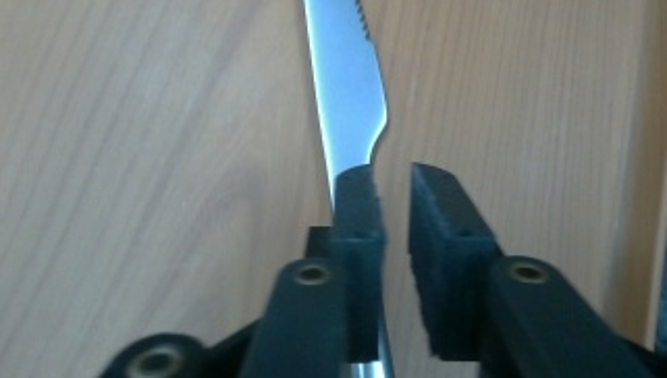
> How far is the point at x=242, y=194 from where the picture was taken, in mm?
roughly 138 mm
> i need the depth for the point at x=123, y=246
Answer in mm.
roughly 135 mm
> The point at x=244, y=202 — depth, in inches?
roughly 5.4 in
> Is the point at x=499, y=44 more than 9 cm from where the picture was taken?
yep
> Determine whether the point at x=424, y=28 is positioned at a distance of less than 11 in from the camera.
yep
